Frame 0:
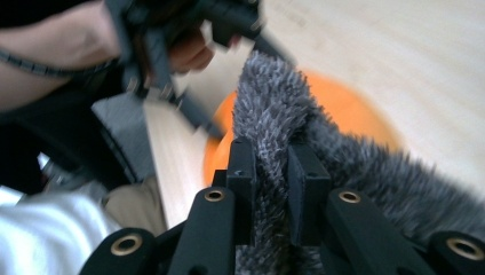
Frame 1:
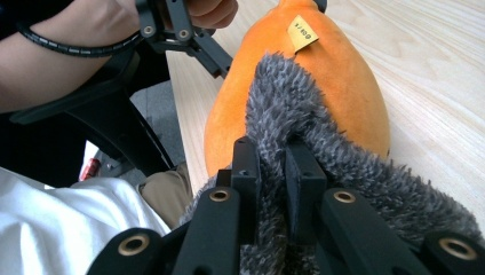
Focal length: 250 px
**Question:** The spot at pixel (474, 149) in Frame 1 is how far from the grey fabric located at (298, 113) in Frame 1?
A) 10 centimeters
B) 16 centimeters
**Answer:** B

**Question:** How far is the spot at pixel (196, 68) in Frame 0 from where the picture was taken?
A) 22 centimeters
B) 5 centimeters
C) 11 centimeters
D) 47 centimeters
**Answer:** A

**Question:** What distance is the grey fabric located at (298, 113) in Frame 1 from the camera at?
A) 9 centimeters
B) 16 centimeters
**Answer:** A

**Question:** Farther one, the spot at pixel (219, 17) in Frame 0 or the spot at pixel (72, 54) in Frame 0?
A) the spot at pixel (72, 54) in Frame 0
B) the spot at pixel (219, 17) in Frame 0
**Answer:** A

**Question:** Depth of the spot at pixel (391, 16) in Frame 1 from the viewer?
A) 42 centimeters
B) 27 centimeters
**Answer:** B

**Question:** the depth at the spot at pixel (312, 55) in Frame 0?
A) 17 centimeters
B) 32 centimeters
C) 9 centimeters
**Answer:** B

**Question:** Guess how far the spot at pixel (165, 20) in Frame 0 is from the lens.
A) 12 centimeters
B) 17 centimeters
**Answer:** B

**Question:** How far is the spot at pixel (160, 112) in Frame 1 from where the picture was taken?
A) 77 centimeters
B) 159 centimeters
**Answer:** B

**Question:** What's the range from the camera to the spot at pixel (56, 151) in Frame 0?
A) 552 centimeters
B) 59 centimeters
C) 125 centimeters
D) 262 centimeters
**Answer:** C

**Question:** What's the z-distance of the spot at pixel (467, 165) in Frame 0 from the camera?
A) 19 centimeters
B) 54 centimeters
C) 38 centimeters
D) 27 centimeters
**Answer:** A

